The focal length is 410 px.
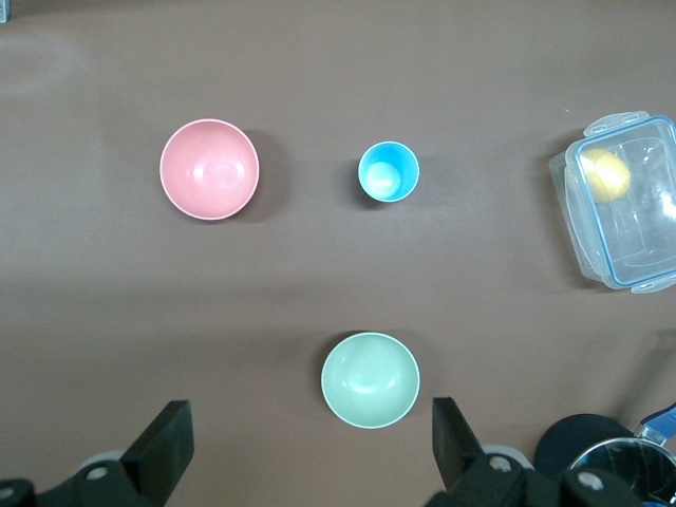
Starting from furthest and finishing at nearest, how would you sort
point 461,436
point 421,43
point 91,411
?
point 91,411
point 421,43
point 461,436

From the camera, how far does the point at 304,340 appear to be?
61.0 centimetres

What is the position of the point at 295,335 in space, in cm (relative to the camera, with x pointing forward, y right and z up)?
(61.0, -6.8, -12.0)

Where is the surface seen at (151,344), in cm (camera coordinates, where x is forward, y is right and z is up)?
(61.4, -28.5, -13.5)

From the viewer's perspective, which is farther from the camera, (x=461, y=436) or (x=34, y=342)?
(x=34, y=342)

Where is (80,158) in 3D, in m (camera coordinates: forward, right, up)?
(0.600, -0.385, 0.143)

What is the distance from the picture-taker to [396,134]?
1.937 feet

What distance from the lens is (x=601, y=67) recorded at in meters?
0.580

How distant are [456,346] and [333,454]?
0.249 metres

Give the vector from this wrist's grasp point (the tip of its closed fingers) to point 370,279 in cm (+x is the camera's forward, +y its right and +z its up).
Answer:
(44.0, 5.4, 2.4)

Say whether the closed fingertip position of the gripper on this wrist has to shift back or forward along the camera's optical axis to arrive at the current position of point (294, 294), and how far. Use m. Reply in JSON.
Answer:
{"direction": "forward", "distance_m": 0.442}

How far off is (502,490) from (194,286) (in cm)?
57.3

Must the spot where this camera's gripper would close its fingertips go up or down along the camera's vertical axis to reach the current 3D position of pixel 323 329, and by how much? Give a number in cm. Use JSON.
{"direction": "down", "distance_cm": 5.0}

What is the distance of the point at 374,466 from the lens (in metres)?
0.620

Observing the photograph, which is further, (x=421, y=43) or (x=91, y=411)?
(x=91, y=411)

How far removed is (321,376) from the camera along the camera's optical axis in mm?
574

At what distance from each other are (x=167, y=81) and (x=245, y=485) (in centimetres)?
61.7

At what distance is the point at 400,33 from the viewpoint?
583mm

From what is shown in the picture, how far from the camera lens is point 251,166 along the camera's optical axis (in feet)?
1.855

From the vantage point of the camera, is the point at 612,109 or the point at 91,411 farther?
the point at 91,411

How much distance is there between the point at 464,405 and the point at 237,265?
1.307 ft

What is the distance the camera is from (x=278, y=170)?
0.596 metres

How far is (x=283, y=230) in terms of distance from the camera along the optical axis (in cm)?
60.1

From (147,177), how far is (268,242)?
0.667ft

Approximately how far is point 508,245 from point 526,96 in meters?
0.216

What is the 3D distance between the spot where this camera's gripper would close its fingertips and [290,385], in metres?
0.475

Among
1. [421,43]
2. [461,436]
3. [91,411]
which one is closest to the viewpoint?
[461,436]
